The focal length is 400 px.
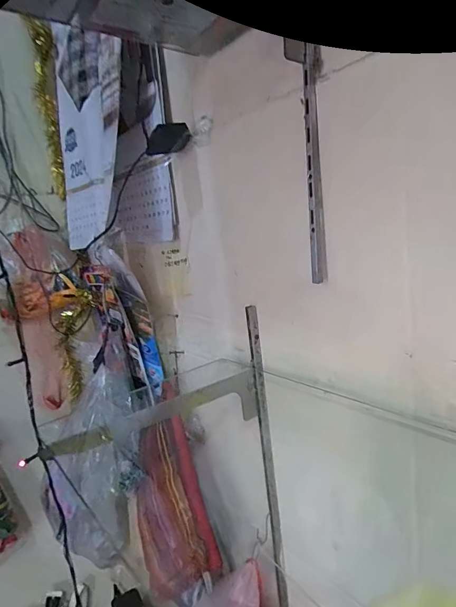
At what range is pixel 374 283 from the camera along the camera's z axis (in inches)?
14.22

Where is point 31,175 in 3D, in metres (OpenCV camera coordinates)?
(-0.428, -0.280, 0.867)

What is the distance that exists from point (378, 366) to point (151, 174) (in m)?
0.436

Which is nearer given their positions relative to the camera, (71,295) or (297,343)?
(297,343)

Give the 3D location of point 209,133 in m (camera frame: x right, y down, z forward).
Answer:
(-0.024, -0.217, 0.504)

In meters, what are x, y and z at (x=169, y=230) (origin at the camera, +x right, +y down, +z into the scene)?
(-0.091, -0.113, 0.613)

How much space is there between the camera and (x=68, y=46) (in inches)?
29.70

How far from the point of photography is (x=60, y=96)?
0.808 metres

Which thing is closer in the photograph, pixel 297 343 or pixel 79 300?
pixel 297 343

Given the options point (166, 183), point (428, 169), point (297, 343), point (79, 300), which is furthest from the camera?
point (79, 300)

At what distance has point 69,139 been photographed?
79.8 cm

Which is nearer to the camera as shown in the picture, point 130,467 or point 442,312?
point 442,312

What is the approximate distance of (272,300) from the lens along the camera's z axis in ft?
1.599

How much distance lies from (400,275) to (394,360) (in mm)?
77

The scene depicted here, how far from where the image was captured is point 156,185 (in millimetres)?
613

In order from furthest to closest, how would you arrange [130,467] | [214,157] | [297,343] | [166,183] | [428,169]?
[130,467] → [166,183] → [214,157] → [297,343] → [428,169]

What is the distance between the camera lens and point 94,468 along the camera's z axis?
2.316ft

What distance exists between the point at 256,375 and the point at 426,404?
0.700 ft

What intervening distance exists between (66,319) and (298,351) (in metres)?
0.591

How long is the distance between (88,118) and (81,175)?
107 millimetres

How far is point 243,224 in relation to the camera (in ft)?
1.634

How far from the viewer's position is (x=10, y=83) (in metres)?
0.841

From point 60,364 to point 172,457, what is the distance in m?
0.416
